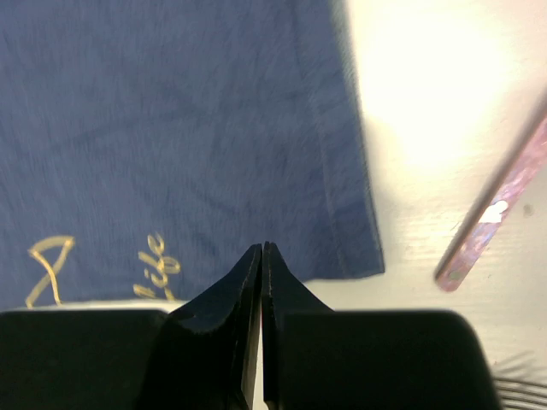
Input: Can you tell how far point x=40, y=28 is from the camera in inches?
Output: Roughly 8.7 in.
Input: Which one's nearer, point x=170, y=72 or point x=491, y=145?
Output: The nearer one is point x=491, y=145.
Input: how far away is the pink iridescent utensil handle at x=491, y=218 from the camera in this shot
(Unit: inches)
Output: About 7.4 in from the camera.
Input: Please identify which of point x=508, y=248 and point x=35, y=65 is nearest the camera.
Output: Point x=508, y=248, by the look of it.
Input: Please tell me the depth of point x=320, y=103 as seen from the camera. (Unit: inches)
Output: Its depth is about 7.6 in.
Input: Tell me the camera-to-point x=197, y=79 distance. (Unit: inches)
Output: It's 8.0 in away.
